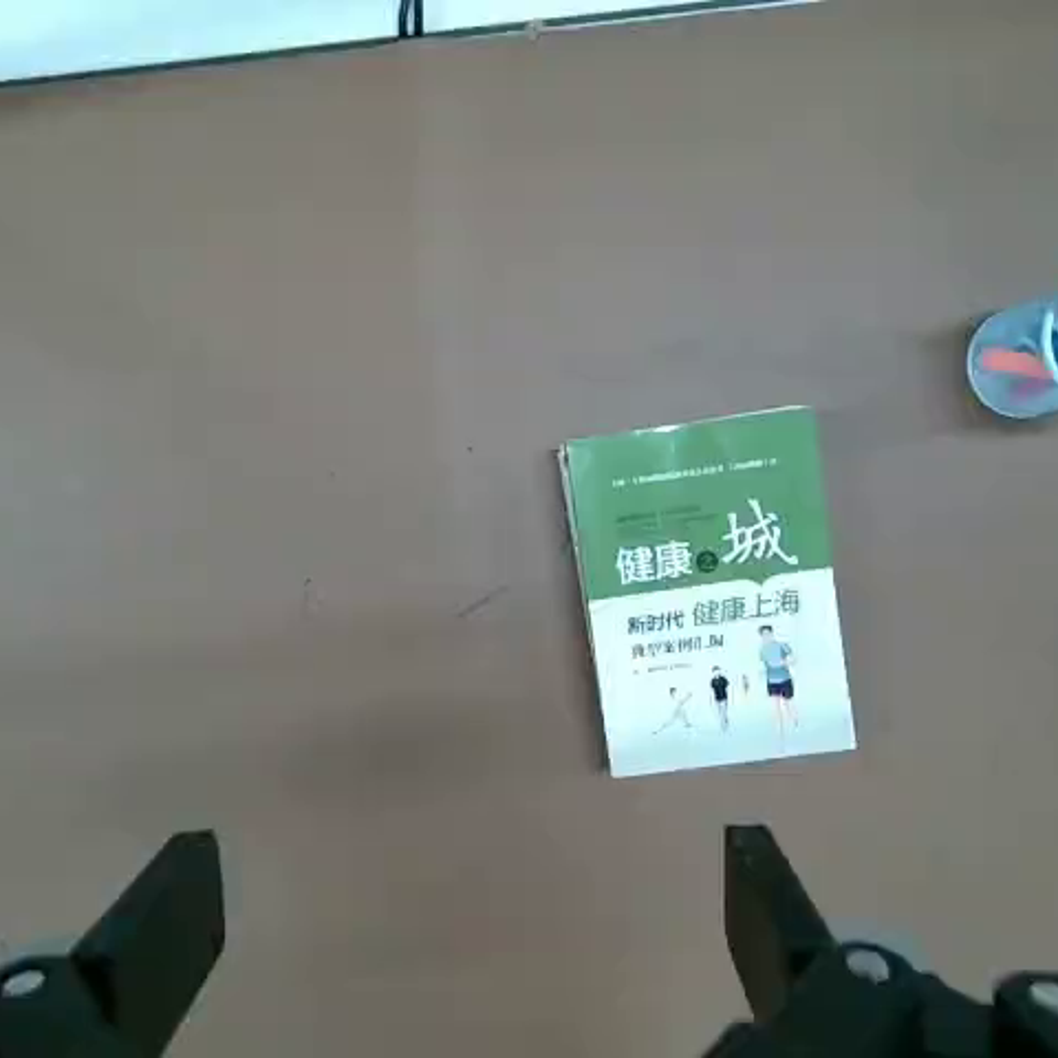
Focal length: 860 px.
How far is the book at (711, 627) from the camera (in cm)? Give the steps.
Actual size ≈ 23.8 cm
Opposite edges: (686, 427), (728, 763)
Apparent size = √((728 − 686)² + (763 − 427)²) = 339 px
Distance = focal length × actual size ÷ apparent size = 860 × 23.8 ÷ 339 = 60.4 cm
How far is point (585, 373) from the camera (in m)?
0.631
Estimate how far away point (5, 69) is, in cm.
62.6
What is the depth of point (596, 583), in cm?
59.6
